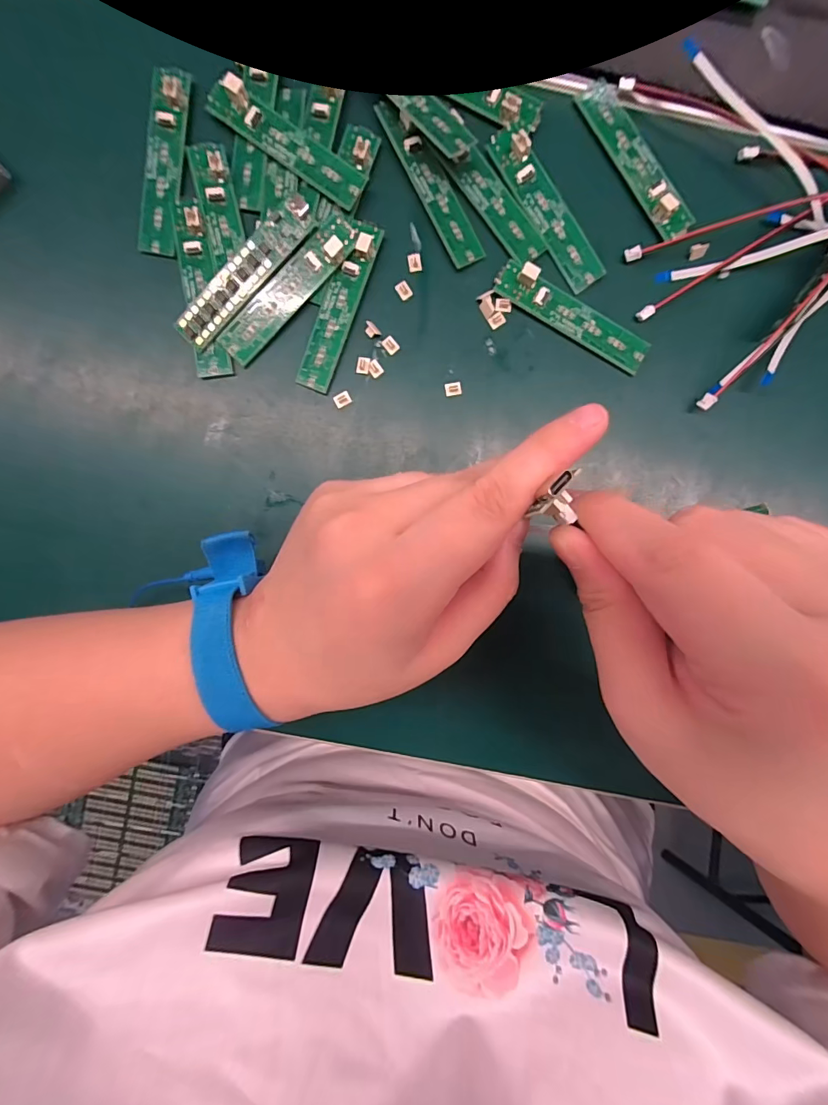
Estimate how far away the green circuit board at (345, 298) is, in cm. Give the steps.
Endpoints: (367, 224), (307, 388)
Real size: about 8.6 cm
Size in the image = sqrt((367 - 307)^2 + (388 - 224)^2) = 175 px
Focal length: about 430 px
Depth = focal length * real size / size in the image = 430 * 8.6 / 175 = 21.1 cm
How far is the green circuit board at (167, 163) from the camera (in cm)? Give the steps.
Endpoints: (173, 68), (154, 255)
Real size: about 9.0 cm
Size in the image = sqrt((173 - 154)^2 + (255 - 68)^2) = 188 px
Depth = focal length * real size / size in the image = 430 * 9.0 / 188 = 20.6 cm
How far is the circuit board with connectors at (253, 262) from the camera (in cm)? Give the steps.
Endpoints: (306, 202), (188, 340)
Real size: about 8.7 cm
Size in the image = sqrt((306 - 188)^2 + (340 - 202)^2) = 182 px
Depth = focal length * real size / size in the image = 430 * 8.7 / 182 = 20.6 cm
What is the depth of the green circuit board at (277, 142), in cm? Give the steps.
Endpoints: (212, 87), (361, 196)
Real size: about 8.8 cm
Size in the image = sqrt((361 - 212)^2 + (196 - 87)^2) = 185 px
Depth = focal length * real size / size in the image = 430 * 8.8 / 185 = 20.5 cm
